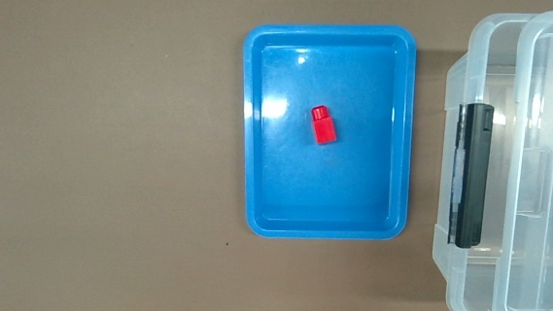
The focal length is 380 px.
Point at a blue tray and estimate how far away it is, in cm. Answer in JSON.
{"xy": [252, 131], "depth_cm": 60.5}
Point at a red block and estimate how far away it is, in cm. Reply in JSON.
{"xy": [324, 125], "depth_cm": 59.3}
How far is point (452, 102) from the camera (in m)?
0.576
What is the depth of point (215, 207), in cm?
65.2
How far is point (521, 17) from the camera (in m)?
0.432
